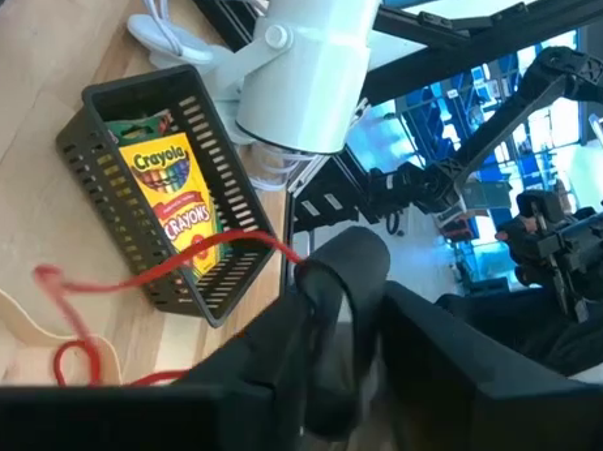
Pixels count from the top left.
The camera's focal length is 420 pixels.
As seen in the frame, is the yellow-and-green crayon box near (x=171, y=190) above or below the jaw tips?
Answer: Above.
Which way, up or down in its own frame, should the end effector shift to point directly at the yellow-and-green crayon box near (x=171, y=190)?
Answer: Down.
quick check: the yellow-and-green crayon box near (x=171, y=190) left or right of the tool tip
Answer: left
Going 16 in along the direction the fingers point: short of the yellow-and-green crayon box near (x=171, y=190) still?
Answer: No.
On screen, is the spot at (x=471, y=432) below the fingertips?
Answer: Yes.
